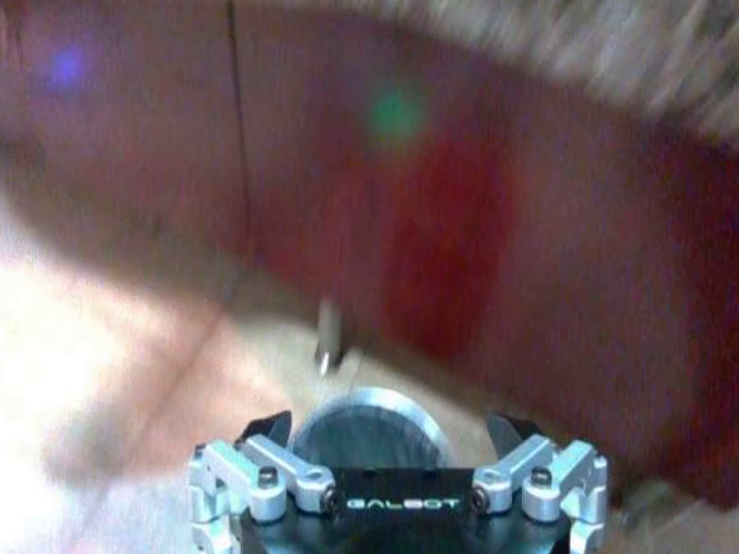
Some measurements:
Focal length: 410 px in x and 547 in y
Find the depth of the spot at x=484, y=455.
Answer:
Roughly 774 mm.
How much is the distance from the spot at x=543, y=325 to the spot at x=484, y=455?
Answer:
Roughly 316 mm.
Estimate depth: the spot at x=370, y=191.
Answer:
Roughly 527 mm.
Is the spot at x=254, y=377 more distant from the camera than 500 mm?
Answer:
Yes.
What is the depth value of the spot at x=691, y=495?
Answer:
Roughly 585 mm.
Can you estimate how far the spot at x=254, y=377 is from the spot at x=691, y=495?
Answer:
Roughly 737 mm.
